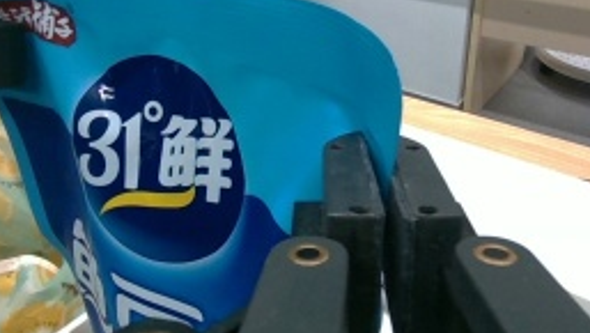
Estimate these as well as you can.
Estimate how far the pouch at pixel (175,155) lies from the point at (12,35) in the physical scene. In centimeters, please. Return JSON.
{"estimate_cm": 6.3}
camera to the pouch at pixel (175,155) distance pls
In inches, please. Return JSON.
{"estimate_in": 5.8}
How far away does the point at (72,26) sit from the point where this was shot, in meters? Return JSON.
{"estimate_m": 0.150}
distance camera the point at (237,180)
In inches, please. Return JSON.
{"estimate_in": 5.3}
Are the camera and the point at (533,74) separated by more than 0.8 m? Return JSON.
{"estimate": true}
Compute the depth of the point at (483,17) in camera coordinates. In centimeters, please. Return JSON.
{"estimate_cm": 146.3}
